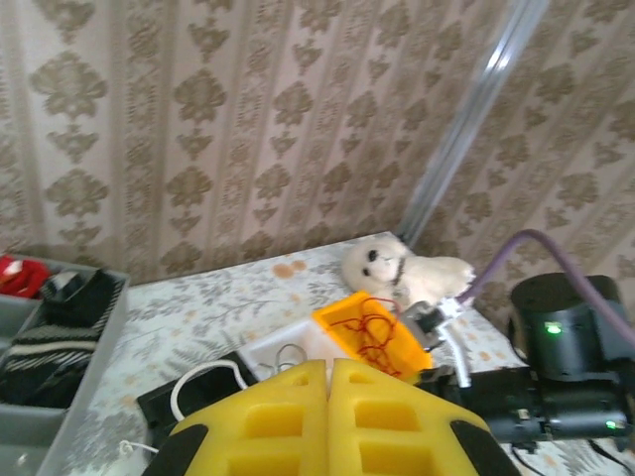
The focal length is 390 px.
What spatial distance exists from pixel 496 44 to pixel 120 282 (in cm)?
77.3

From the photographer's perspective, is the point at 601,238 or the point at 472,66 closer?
the point at 601,238

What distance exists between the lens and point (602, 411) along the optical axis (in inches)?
10.53

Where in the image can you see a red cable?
(372, 332)

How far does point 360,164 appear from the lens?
29.26 inches

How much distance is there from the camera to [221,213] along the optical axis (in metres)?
0.627

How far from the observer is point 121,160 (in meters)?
0.481

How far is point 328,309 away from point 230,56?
364mm

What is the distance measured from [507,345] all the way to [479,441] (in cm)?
78.6

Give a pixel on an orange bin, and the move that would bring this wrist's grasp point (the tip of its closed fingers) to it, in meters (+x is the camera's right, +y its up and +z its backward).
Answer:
[337,319], offset (0.024, -0.089, -0.495)

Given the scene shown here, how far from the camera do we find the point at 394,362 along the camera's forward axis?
0.590 m

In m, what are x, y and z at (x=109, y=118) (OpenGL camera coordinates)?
(-0.244, 0.139, -0.443)

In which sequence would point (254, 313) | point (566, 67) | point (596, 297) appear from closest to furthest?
point (596, 297) → point (254, 313) → point (566, 67)

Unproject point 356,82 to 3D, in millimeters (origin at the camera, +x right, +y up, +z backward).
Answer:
(57, 247, -611)

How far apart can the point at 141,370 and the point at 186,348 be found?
6.3 cm

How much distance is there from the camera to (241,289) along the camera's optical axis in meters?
0.655

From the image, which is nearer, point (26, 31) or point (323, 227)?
point (26, 31)

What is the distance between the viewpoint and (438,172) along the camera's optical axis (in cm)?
88.2

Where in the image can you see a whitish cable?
(198,367)

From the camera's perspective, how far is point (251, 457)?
0.060m
